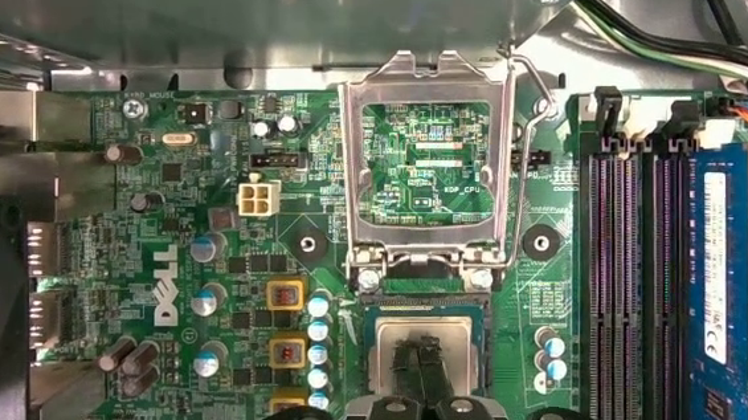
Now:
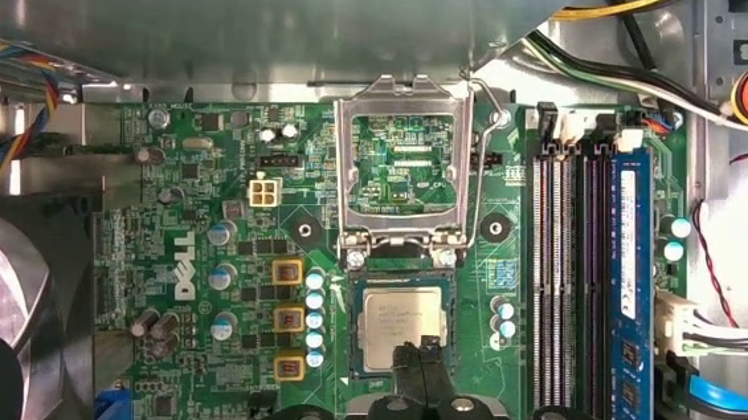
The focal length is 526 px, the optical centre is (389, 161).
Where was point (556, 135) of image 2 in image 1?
[620, 128]
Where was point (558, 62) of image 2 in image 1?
[620, 37]
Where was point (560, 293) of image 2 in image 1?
[624, 325]
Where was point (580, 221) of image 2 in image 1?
[649, 236]
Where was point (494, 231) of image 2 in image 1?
[540, 246]
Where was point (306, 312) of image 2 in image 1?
[308, 344]
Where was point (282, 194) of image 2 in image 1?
[280, 200]
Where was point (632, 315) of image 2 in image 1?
[721, 359]
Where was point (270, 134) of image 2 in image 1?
[264, 127]
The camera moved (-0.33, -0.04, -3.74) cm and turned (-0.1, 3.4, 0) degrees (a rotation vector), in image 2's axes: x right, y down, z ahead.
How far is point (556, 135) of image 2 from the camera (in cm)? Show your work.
Match in image 1: (620, 128)
Lens distortion: small
With the camera's turn undone = (620, 128) rotated by (0.1, -3.4, 0) degrees = (584, 128)
Shift in x = 584 - 556 = 28 px
Pixels from centre = 584 - 389 = 195 px
Depth = (focal length * move right - pixels from centre * move ahead) / shift = (526 * (-0.33) - 195 * (-3.74)) / 28 = (-173.58 - (-729.3)) / 28 = 555.72 / 28 = 19.8 cm
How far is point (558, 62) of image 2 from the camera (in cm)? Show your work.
Match in image 1: (620, 37)
Lens distortion: small
With the camera's turn undone = (620, 37) rotated by (0.1, -3.4, 0) degrees = (584, 39)
Shift in x = 584 - 558 = 26 px
Pixels from centre = 584 - 389 = 195 px
Depth = (focal length * move right - pixels from centre * move ahead) / shift = (526 * (-0.33) - 195 * (-3.74)) / 26 = (-173.58 - (-729.3)) / 26 = 555.72 / 26 = 21.4 cm
